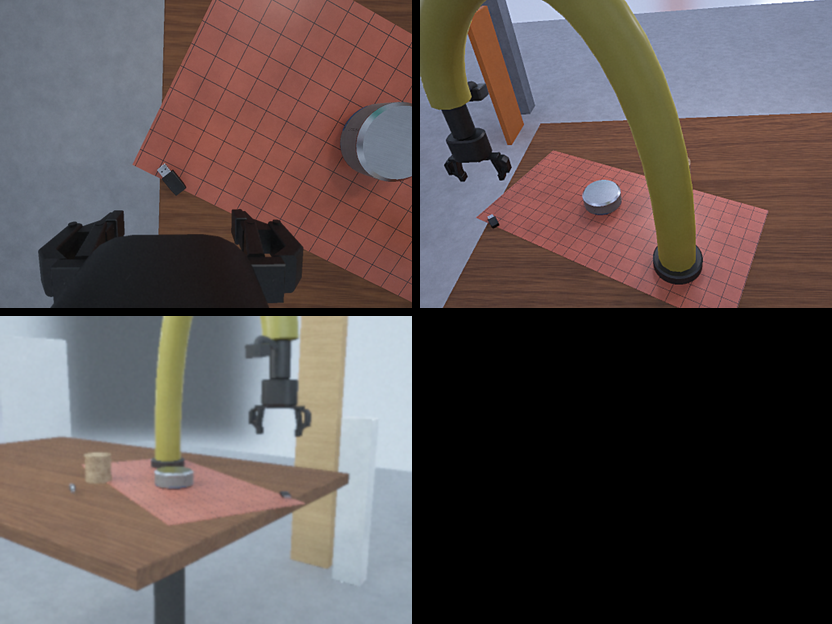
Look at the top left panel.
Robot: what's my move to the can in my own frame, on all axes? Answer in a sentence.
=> For the jaws to reach the can, they need to travel 0.204 meters to the right, 0.045 meters up and 0.084 meters forward.
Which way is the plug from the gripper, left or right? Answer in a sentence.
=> Horizontally, the plug is offset from the gripper to the left.
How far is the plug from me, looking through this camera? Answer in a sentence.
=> The range from the camera to the plug is 0.261 meters.
